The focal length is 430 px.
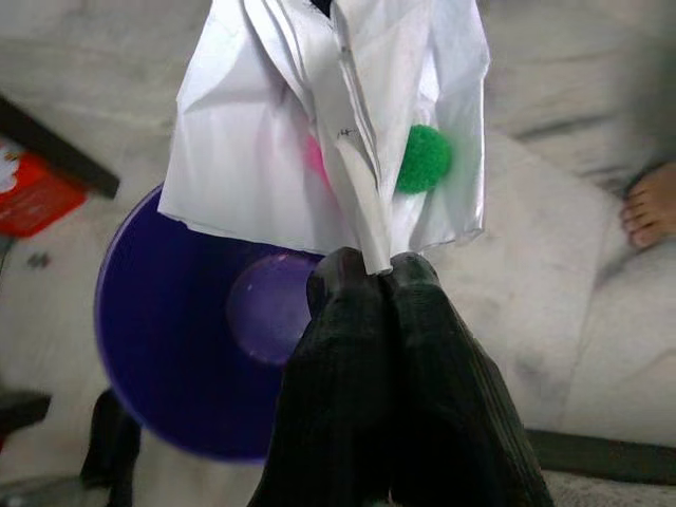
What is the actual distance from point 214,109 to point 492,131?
0.667 meters

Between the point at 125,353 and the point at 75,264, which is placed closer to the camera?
the point at 125,353

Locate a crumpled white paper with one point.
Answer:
(329, 127)

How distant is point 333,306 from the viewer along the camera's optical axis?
0.226 ft

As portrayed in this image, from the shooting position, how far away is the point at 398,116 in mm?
107

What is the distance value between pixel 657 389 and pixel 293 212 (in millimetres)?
802

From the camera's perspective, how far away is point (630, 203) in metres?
0.705

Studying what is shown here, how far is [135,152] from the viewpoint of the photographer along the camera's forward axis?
0.679m

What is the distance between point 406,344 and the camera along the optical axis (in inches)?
2.50

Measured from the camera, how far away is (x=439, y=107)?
128 millimetres

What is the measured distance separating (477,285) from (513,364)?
135mm

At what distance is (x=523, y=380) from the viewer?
67.0 centimetres

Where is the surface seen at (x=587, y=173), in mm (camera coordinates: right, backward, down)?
(420, -716, -131)

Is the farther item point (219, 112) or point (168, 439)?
point (168, 439)

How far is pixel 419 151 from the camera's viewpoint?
0.122m

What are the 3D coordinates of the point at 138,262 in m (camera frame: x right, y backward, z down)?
(-0.181, -0.391, 0.010)

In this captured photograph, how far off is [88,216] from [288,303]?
34.4 centimetres

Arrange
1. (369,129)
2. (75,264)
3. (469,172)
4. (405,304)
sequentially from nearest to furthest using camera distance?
(405,304) < (369,129) < (469,172) < (75,264)
